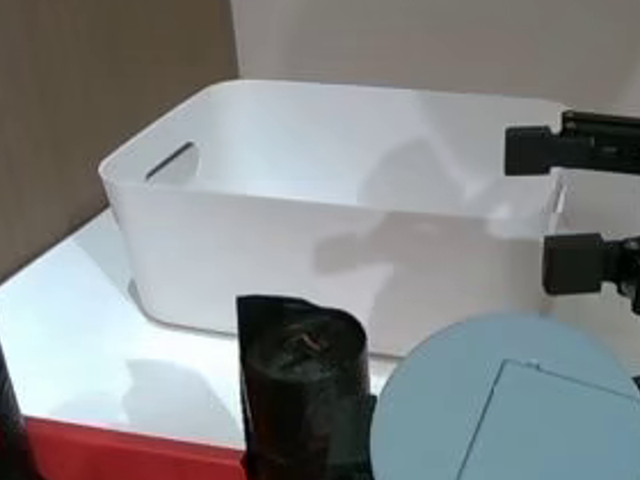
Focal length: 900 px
[request] Depth to the spot at pixel (339, 334), please. In mm, please.
[reply] 348
[request] Depth to the spot at pixel (469, 5), please. In mm, please.
[reply] 845
[request] Depth to the spot at pixel (458, 236), please. In mm, please.
[reply] 523
[request] Depth to the spot at pixel (581, 165), please. In mm, please.
[reply] 344
